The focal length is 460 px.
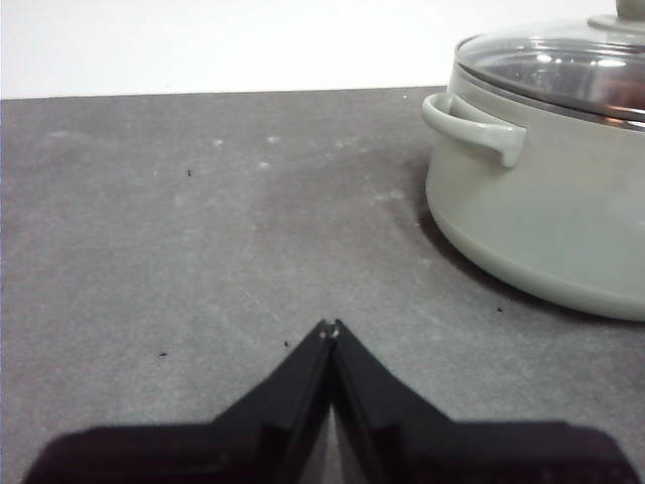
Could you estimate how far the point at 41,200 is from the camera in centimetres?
42.2

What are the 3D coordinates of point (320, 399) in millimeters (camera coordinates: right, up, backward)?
(-2, -37, -107)

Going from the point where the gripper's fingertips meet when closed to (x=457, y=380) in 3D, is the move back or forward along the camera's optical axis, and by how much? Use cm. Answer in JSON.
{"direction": "forward", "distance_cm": 13.1}

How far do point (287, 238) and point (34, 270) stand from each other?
187 millimetres

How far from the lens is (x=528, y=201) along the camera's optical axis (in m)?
0.28

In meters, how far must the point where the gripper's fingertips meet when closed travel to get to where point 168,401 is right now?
0.15

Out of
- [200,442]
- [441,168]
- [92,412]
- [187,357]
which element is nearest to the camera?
[200,442]

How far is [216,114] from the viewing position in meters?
0.64

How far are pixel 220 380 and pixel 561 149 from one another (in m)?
0.23

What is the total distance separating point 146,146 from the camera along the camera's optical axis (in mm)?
533

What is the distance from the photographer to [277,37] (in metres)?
0.70

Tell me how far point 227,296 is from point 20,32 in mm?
579

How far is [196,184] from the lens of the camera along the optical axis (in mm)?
456

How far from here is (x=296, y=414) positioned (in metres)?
0.08

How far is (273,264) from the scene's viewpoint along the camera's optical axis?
0.35 metres

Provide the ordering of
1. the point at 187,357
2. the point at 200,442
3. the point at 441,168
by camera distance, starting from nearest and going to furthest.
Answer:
1. the point at 200,442
2. the point at 187,357
3. the point at 441,168

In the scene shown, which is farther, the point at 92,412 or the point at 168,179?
the point at 168,179

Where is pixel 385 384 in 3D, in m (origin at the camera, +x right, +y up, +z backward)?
(0.011, -0.028, -0.092)

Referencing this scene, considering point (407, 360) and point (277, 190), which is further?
point (277, 190)

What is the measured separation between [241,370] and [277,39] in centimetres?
58.5

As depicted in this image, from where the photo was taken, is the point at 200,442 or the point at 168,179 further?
the point at 168,179

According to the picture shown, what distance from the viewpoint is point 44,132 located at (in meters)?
0.56

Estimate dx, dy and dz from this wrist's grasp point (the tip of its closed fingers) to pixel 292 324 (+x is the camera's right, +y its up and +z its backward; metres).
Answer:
(-0.024, -0.026, -0.166)

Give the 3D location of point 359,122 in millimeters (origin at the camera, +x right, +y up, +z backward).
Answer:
(40, 163, -620)

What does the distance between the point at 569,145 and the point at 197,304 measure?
0.811ft

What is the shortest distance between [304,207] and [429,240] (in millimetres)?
119

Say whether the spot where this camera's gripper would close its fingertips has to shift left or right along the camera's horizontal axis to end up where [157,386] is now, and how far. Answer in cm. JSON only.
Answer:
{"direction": "left", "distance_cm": 9.5}
